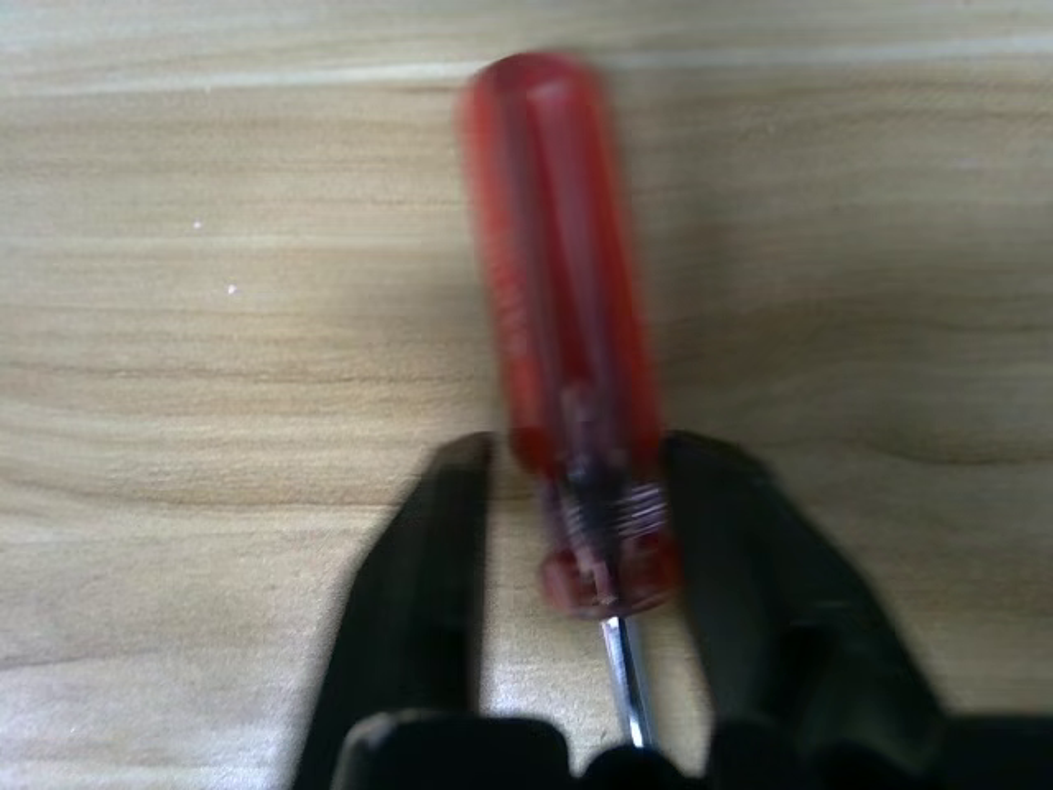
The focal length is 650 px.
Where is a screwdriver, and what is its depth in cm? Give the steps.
Pixel: (550, 229)
Endpoints: (508, 413), (652, 387)
Apparent size = √((652 - 508)² + (413 - 387)²) = 146 px
Physical size ≈ 2.4 cm
Depth = focal length · physical size / apparent size = 650 · 2.4 / 146 = 10.7 cm
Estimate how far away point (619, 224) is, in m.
0.10
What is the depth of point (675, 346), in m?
0.11
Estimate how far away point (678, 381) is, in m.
0.11
